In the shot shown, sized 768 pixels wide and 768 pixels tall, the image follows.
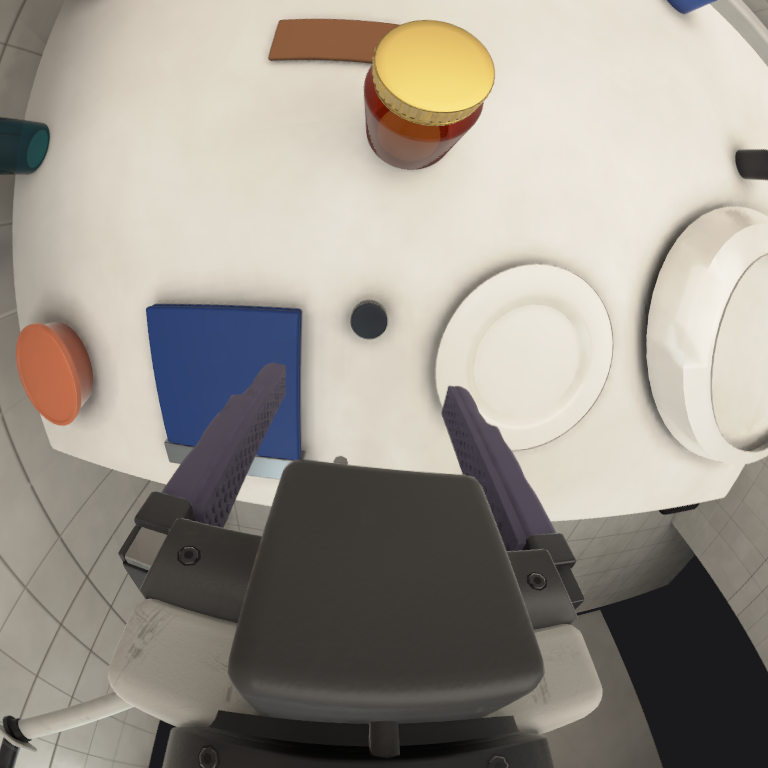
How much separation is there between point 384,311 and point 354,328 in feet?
0.096

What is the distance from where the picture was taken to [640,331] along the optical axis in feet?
1.011

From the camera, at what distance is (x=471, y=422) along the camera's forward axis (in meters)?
0.136

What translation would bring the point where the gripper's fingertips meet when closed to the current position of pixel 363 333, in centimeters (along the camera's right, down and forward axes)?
(-0.9, -4.6, 11.7)

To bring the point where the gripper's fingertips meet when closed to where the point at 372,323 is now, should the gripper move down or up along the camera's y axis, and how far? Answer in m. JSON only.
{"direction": "up", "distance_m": 0.054}

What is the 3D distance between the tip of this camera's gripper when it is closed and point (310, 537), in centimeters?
13.4

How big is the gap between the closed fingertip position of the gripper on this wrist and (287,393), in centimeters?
16.0

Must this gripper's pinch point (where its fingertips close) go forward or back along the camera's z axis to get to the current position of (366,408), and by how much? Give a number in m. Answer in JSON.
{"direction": "forward", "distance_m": 0.168}

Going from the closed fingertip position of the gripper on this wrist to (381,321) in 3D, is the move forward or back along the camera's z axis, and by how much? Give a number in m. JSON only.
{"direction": "forward", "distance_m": 0.113}

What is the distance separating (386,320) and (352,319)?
0.094 ft

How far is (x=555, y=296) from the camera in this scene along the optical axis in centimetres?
28.0

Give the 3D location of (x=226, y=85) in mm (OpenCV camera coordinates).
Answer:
(-142, -270, 196)

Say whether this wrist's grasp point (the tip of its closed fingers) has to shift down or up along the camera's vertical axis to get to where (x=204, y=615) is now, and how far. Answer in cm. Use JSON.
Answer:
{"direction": "down", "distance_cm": 3.4}

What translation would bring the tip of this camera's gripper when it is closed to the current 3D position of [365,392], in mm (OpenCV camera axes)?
(-9, 5, 161)

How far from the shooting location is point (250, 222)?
25.6 cm

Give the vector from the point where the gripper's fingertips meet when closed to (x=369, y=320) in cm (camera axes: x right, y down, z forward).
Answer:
(-0.3, -5.6, 11.2)

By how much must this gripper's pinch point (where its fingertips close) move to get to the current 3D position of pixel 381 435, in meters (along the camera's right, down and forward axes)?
(0.006, 0.051, 0.183)

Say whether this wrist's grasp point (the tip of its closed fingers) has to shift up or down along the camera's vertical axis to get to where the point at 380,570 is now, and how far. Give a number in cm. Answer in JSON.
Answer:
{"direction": "down", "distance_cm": 1.7}

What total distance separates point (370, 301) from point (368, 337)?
0.031m

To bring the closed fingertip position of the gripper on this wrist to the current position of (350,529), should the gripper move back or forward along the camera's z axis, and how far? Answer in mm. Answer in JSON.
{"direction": "back", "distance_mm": 130}
